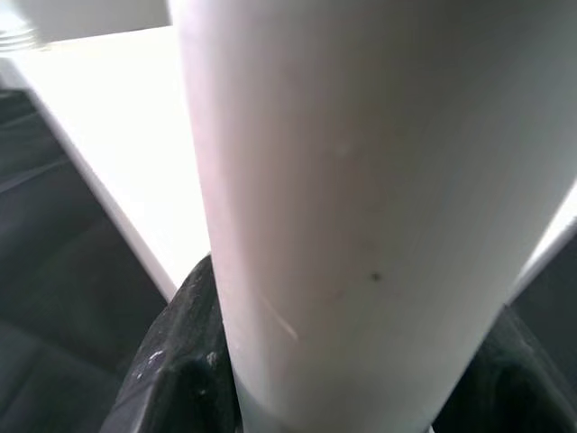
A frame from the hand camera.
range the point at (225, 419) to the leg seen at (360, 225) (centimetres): 4
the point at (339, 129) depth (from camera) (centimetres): 4
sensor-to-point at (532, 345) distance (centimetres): 6
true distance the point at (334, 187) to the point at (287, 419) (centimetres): 4
